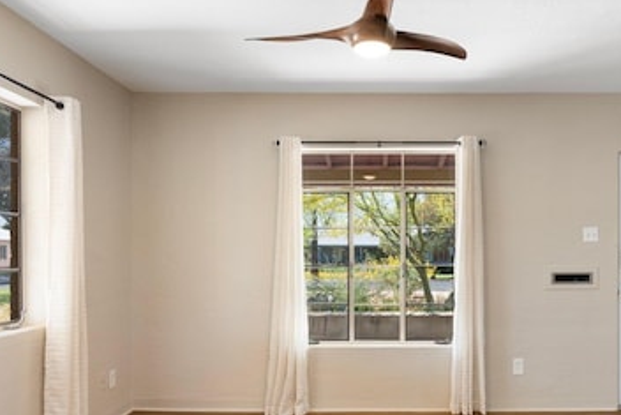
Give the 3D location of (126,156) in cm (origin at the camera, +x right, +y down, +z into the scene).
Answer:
(-148, -40, 439)

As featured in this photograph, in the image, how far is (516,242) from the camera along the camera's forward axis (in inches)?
155

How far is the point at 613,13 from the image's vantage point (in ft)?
8.81

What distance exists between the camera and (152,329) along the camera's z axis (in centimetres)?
428

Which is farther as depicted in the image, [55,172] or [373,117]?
[373,117]

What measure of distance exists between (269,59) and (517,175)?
7.13ft

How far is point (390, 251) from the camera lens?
4.17 metres

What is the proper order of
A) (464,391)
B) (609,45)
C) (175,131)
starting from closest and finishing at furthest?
(609,45), (464,391), (175,131)

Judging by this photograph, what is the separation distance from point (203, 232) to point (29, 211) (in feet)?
4.42

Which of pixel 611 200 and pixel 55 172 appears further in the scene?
pixel 611 200

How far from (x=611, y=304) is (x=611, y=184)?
1.00 meters

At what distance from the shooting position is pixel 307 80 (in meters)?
3.96

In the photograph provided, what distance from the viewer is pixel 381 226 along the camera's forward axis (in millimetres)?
4204

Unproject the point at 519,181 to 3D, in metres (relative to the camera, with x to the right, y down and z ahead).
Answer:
(1.76, -0.22, 4.00)

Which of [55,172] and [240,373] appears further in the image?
[240,373]

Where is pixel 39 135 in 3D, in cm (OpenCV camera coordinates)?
(-159, -41, 328)

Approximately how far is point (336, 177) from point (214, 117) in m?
1.12

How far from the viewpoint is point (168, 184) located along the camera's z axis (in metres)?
4.39

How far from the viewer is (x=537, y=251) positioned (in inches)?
154

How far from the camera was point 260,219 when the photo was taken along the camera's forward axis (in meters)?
4.25

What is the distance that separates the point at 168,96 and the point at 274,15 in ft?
5.94

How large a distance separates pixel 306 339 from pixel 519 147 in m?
2.38

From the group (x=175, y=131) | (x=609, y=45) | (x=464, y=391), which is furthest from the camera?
(x=175, y=131)
